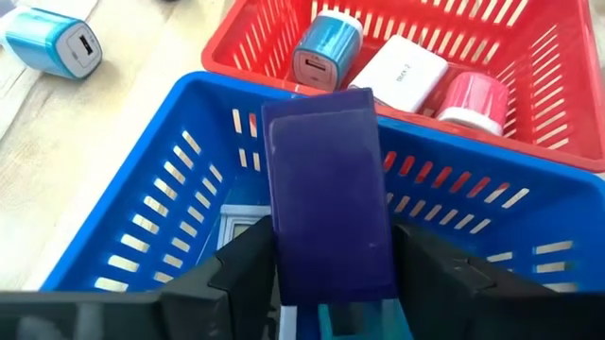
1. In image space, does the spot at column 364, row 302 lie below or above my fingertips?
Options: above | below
below
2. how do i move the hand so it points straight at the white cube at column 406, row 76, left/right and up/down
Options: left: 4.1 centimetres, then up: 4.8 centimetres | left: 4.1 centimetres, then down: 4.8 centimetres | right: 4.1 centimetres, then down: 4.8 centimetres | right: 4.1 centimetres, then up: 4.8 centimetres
right: 4.1 centimetres, then up: 4.8 centimetres
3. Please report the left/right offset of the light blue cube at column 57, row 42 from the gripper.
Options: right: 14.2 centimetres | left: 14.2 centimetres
left: 14.2 centimetres
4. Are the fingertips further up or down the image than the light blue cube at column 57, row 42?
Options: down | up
down
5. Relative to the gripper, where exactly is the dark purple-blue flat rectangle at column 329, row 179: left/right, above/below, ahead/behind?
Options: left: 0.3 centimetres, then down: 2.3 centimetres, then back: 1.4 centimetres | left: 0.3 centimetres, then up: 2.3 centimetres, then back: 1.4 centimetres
left: 0.3 centimetres, then up: 2.3 centimetres, then back: 1.4 centimetres
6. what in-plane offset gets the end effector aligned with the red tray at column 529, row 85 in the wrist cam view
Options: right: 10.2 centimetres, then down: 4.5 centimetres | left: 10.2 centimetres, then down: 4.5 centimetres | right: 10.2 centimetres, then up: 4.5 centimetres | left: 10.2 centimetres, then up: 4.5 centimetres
right: 10.2 centimetres, then up: 4.5 centimetres
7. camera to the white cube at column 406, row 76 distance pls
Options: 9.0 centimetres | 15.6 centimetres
15.6 centimetres
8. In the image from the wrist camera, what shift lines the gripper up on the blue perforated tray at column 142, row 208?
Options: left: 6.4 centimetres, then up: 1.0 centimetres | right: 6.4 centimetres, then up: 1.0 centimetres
left: 6.4 centimetres, then up: 1.0 centimetres
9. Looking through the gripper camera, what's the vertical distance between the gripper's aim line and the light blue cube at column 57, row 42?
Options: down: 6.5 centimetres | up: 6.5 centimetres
up: 6.5 centimetres
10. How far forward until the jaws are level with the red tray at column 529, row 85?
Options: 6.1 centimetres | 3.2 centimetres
6.1 centimetres
